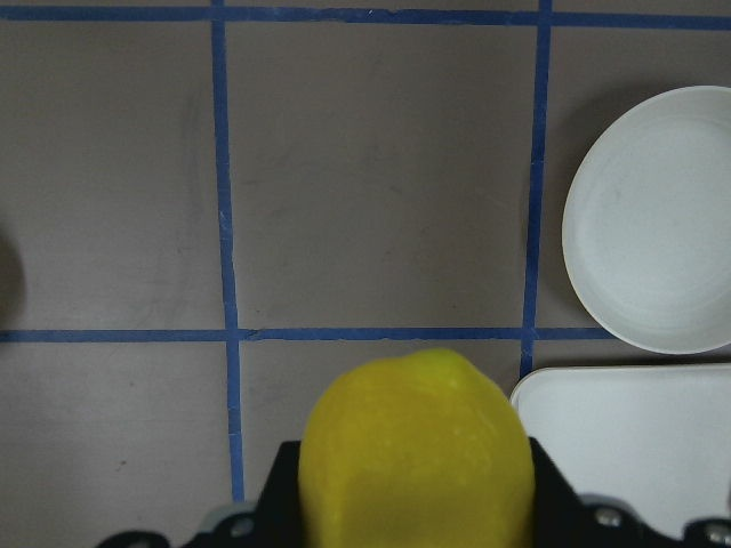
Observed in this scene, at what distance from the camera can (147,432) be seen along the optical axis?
0.43 metres

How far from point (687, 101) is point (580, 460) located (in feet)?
0.97

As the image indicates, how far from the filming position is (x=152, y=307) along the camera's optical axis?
416mm

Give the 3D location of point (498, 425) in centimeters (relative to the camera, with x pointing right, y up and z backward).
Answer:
(3.5, -4.1, -14.2)

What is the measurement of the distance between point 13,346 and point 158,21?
0.902 ft

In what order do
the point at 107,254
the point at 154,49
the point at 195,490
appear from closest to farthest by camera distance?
the point at 154,49, the point at 107,254, the point at 195,490

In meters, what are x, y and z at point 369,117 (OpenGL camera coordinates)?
(0.001, 0.117, -0.395)

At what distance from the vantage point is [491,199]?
40.9 centimetres

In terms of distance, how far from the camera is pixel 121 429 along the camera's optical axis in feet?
1.43

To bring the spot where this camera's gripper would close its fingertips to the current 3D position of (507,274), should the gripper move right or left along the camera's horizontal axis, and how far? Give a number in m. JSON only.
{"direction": "right", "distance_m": 0.099}

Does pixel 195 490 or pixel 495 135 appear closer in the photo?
pixel 495 135

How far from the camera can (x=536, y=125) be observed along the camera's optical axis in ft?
1.31

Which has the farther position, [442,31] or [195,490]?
[195,490]

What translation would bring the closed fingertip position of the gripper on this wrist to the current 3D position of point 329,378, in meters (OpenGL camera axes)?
(-0.043, -0.027, -0.272)

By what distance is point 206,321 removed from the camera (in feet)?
1.38

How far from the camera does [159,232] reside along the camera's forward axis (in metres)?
0.41

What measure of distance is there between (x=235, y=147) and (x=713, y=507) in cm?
50.5

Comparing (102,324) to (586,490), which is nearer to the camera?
(102,324)

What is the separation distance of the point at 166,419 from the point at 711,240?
0.46 metres

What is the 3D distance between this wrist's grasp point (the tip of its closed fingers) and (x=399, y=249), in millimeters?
266

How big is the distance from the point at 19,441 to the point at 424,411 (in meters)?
0.43

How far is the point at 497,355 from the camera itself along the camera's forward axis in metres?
0.43

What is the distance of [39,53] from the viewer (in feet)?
1.25

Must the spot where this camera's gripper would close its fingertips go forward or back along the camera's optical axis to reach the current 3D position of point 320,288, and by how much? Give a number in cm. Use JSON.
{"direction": "forward", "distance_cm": 25.8}

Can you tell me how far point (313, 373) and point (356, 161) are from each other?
17.2 centimetres

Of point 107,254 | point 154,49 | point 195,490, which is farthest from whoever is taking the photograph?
point 195,490

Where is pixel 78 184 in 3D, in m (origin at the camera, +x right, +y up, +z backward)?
(-0.217, 0.067, -0.398)
